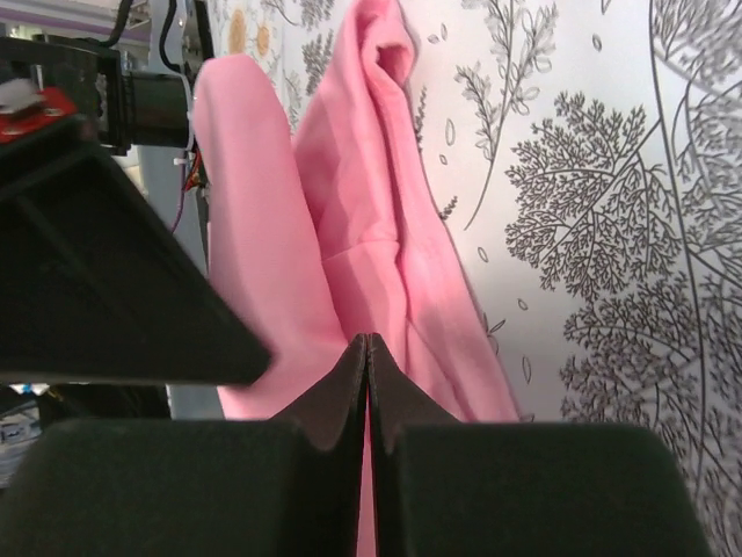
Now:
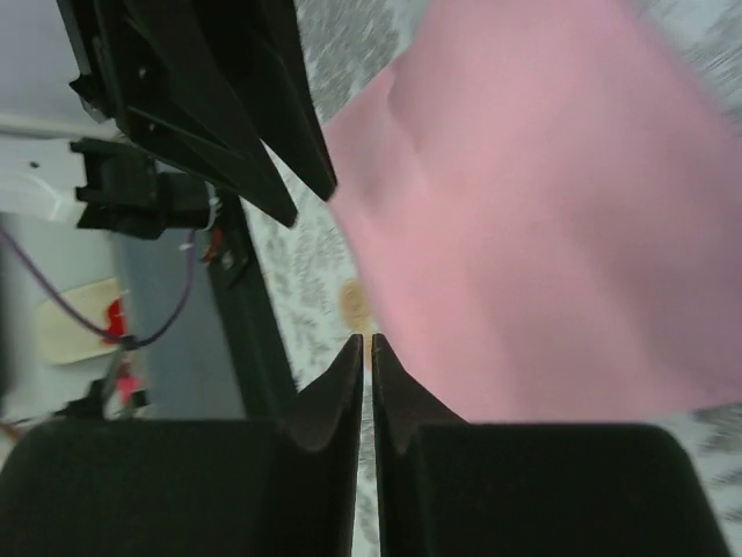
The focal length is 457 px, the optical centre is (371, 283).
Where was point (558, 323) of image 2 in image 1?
hidden
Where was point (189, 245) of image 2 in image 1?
[182, 161]
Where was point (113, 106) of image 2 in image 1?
moved
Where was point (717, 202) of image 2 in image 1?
out of view
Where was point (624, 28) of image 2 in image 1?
out of view
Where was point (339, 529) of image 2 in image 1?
on the gripper
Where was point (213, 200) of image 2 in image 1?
[194, 114]
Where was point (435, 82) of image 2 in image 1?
out of view
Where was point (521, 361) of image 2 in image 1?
hidden
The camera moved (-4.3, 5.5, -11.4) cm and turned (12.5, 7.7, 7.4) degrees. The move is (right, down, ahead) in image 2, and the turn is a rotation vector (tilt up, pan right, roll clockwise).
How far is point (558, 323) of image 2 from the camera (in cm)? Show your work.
In image 1: hidden, so can't triangulate
Depth ≈ 22.9 cm
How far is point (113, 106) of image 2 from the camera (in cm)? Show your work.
In image 1: it moved, so can't triangulate
Depth ≈ 18.4 cm
